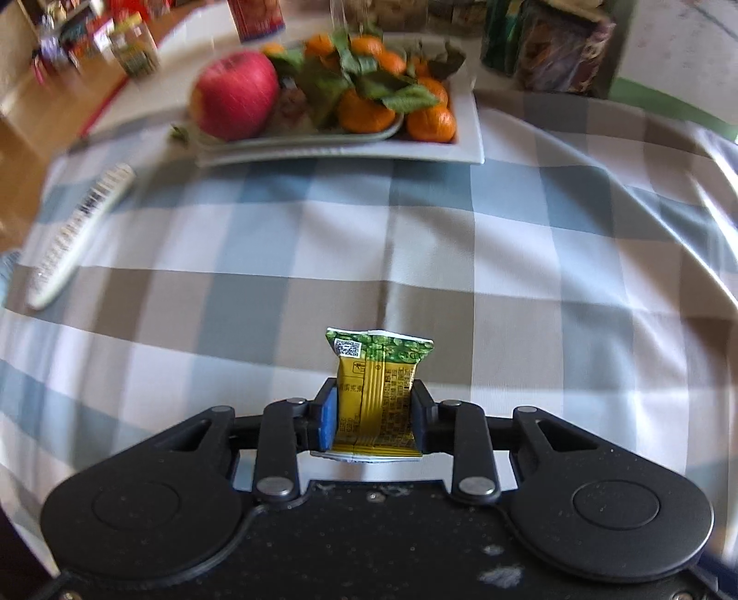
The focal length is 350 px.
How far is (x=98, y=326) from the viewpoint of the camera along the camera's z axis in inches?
9.27

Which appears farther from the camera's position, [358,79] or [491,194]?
[491,194]

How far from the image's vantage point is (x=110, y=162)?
317 millimetres

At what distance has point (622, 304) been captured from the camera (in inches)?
8.61

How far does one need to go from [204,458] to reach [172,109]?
45.2cm

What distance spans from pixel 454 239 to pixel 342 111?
0.131 metres

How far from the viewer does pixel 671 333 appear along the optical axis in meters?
0.207

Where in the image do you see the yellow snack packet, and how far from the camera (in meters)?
[375, 397], 0.136 meters

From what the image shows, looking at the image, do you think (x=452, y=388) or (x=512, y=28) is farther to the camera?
(x=512, y=28)

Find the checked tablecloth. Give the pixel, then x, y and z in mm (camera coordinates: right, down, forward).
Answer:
(508, 277), at (91, -19, 231)

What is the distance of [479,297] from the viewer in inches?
8.96

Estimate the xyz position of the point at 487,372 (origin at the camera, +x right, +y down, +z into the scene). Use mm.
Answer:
(70, 44, 209)

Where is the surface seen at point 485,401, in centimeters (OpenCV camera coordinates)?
(6.7, 6.1, 20.3)

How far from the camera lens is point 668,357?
0.201m

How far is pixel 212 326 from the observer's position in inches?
9.08

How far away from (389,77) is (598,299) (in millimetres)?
224

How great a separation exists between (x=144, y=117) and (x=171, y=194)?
0.197m

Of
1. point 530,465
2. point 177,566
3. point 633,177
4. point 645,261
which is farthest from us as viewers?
point 633,177

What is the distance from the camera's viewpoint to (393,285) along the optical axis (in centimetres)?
23.2
